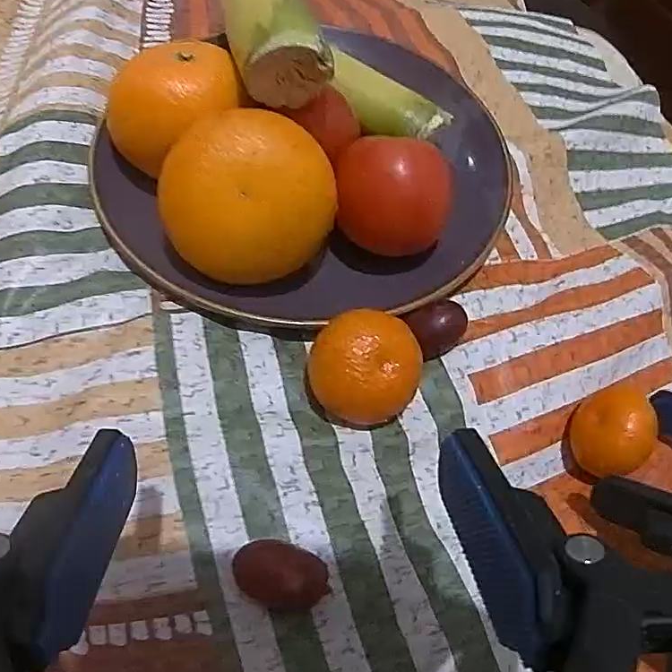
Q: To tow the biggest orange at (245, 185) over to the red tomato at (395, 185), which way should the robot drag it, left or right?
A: right
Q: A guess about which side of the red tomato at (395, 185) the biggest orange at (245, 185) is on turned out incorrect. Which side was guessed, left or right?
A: right
